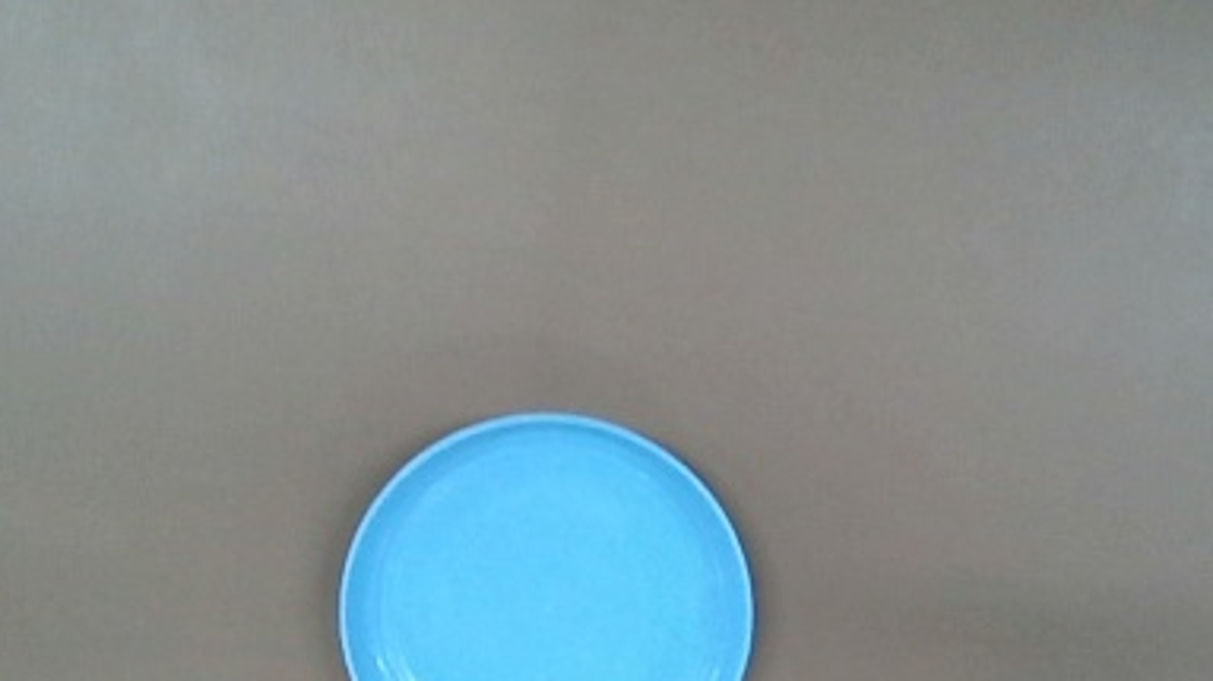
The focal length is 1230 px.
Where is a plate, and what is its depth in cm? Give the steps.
Position in the image: (552, 616)
Endpoints: (340, 612), (755, 612)
Size in the image = 755 - 340 = 415 px
Real size: about 20.1 cm
Distance from the camera = focal length * real size / size in the image = 1230 * 20.1 / 415 = 59.6 cm
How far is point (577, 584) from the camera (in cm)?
60.5
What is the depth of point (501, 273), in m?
0.583
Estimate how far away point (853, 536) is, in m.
0.606
